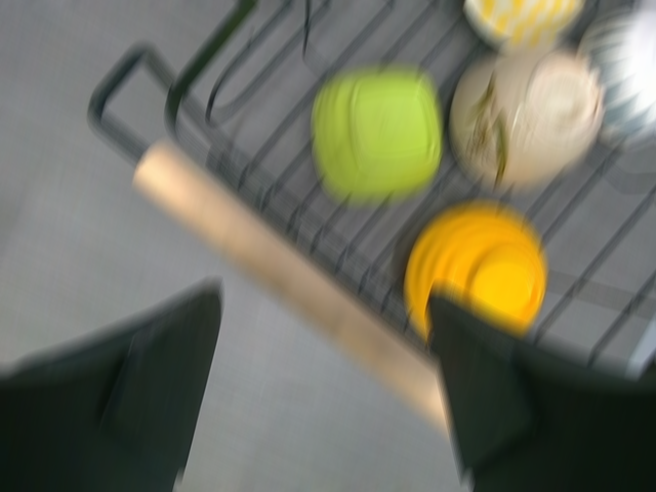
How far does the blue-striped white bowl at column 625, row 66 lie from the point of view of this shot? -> 31.2 cm
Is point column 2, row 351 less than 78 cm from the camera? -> yes
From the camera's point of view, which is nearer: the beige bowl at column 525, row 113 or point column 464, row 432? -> point column 464, row 432
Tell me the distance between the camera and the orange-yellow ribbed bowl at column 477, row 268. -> 30.2 cm
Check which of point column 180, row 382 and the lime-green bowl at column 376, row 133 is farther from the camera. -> the lime-green bowl at column 376, row 133
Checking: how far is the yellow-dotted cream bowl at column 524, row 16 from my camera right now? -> 32.2 cm
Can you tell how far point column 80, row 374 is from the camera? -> 6.6 cm
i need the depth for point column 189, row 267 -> 33.8 cm
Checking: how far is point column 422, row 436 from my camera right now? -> 37.9 cm
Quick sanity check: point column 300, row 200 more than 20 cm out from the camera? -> yes
